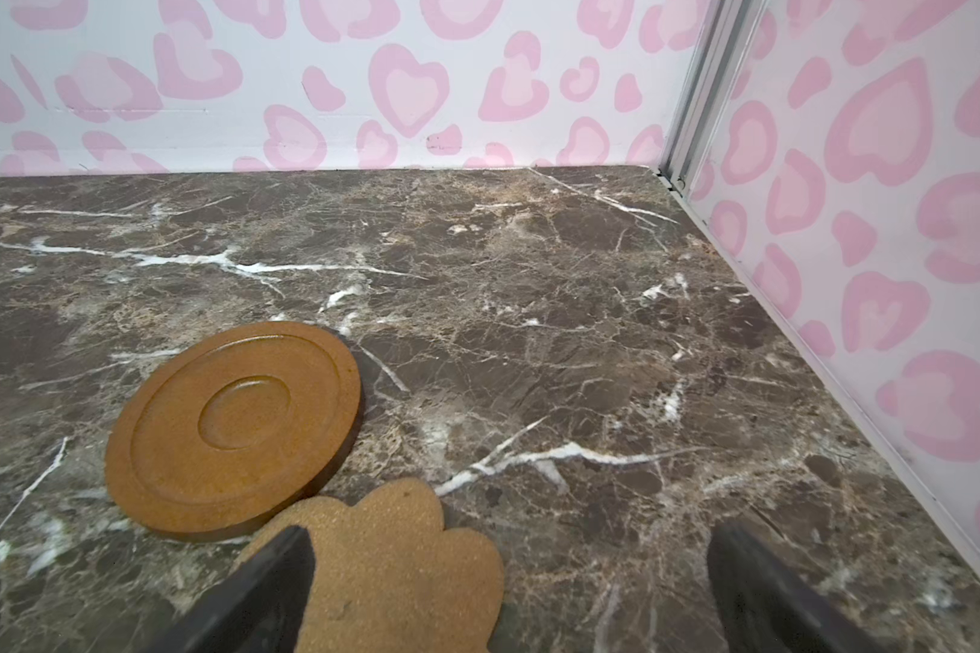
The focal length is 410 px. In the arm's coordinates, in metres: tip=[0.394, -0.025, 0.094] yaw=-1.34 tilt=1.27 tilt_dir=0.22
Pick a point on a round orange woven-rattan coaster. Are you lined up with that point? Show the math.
Round orange woven-rattan coaster: at (232, 436)
Going straight down, the gripper lands at: (494, 628)
Error right in the picture ≈ -0.125 m
Error up in the picture ≈ 0.070 m
Picture right, in the arm's axes = (cos(yaw), sin(yaw)) = (cos(-1.34), sin(-1.34)) = (0.229, -0.973)
Picture up, in the arm's axes = (-sin(yaw), cos(yaw)) = (0.973, 0.229)
Move = error right × picture right + error up × picture up = -0.125 × (0.229, -0.973) + 0.070 × (0.973, 0.229) = (0.039, 0.138) m
Goal = tip + move = (0.394, -0.025) + (0.039, 0.138) = (0.433, 0.113) m
Length of the move = √(0.039² + 0.138²) = 0.143 m
Lined up (within 0.02 m)? 0.143 ≥ 0.02, so no
